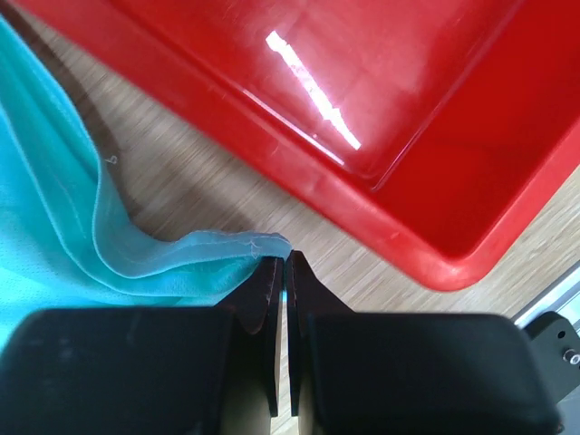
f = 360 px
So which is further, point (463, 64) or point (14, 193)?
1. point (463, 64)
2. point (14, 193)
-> 1
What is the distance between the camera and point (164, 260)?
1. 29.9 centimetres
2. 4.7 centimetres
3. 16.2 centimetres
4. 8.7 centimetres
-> 3
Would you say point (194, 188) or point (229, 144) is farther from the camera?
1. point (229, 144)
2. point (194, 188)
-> 2
